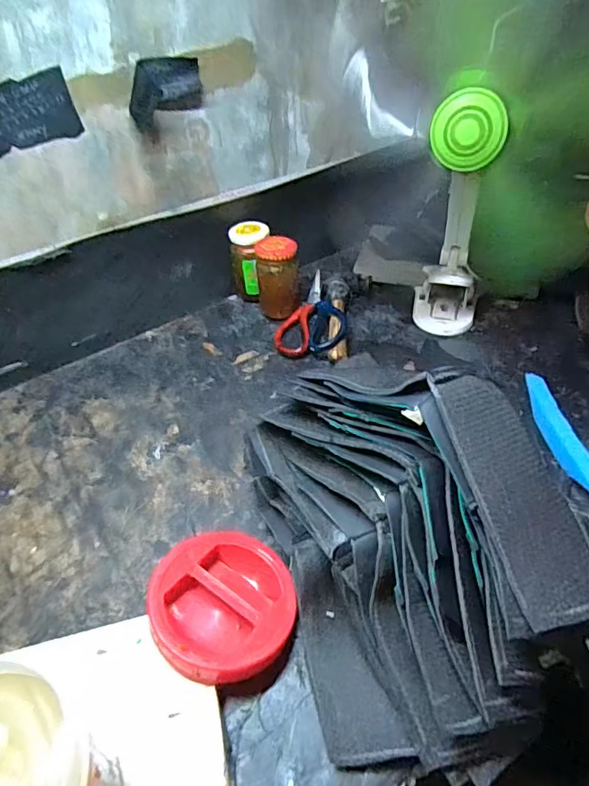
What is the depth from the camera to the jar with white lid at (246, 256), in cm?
76.5
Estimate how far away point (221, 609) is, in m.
0.399
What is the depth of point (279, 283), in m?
0.695
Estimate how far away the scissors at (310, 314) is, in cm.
72.5
